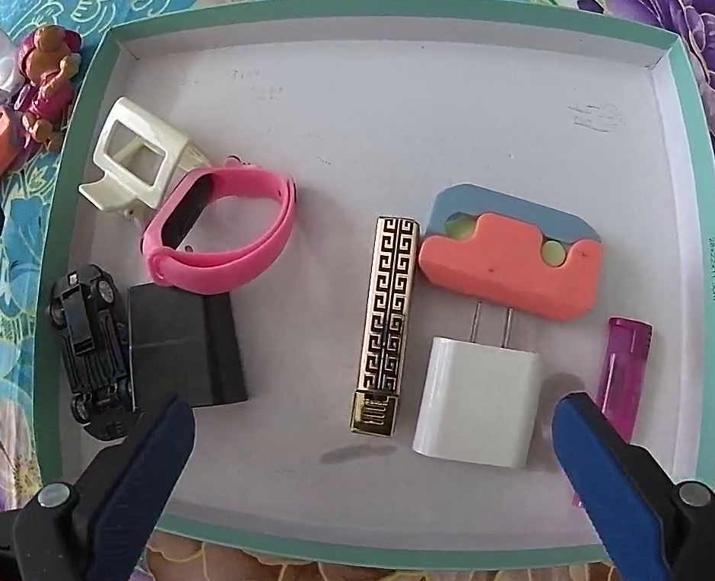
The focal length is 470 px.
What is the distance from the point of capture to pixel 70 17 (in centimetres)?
23.2

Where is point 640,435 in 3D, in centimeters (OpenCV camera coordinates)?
(12.4, 6.5, 17.1)

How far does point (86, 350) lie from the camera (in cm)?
17.4

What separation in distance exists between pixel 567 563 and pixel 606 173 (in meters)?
0.17

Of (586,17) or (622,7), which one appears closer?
(586,17)

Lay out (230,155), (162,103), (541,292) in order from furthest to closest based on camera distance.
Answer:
(162,103)
(230,155)
(541,292)

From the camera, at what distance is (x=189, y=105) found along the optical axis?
21.1 centimetres

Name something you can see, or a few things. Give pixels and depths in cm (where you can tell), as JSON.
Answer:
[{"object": "white charger", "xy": [479, 408], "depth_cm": 15.5}, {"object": "gold patterned bar", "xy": [388, 324], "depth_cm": 16.8}, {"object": "black block", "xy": [186, 347], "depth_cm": 16.6}, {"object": "purple lighter", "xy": [624, 362], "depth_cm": 16.7}, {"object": "pink band", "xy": [220, 233]}, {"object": "black toy car", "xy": [91, 347], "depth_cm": 17.5}]

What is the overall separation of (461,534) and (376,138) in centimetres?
17.5

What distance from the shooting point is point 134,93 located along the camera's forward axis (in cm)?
21.5

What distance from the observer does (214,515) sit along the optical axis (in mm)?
185

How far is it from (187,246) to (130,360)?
0.06 meters

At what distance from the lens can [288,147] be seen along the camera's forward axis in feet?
0.66

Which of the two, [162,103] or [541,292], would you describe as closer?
[541,292]

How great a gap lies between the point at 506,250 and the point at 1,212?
0.694 ft

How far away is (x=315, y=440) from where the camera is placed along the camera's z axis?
0.19 meters

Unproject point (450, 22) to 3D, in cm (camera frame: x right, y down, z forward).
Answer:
(4.3, -12.4, 18.7)

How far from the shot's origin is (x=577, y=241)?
0.541 ft
